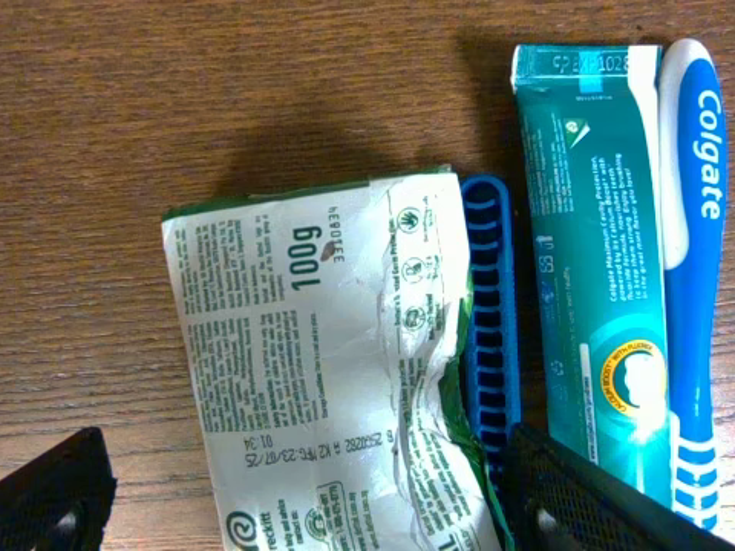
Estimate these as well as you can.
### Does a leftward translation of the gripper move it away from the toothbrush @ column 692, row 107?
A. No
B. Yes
B

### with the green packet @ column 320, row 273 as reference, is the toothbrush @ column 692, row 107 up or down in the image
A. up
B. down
A

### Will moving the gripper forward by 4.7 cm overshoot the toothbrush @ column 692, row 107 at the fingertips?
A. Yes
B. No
A

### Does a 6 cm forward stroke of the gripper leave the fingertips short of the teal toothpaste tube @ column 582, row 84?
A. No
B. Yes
A

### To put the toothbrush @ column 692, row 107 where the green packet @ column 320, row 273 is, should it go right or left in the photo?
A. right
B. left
B

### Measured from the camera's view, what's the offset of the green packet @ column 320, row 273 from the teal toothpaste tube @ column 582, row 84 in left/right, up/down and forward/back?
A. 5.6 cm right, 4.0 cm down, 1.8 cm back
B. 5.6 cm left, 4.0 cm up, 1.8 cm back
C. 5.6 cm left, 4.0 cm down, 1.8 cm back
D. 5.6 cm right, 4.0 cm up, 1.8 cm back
C

